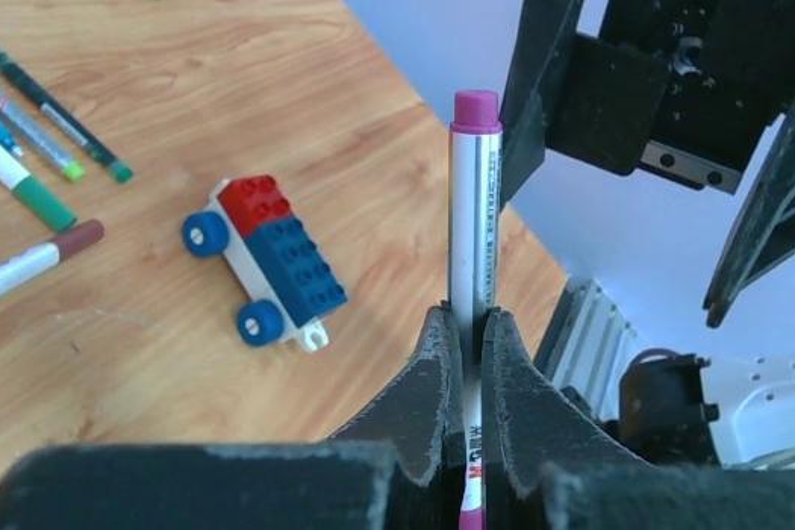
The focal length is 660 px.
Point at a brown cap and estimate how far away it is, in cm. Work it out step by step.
Position in the image: (79, 235)
Edge pixels: (60, 247), (103, 227)
Size in pixels = √((103 − 60)² + (247 − 227)²) = 47 px
Real size ≈ 2.4 cm
Distance from the camera = focal length × real size / size in pixels = 660 × 2.4 / 47 = 33.7 cm
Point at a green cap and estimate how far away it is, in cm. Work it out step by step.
Position in the image: (29, 190)
Edge pixels: (19, 182), (67, 226)
Size in pixels = √((67 − 19)² + (226 − 182)²) = 65 px
Real size ≈ 3.1 cm
Distance from the camera = focal length × real size / size in pixels = 660 × 3.1 / 65 = 31.5 cm
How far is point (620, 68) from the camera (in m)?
0.25
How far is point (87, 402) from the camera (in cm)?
30.8
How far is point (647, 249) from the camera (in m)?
0.78
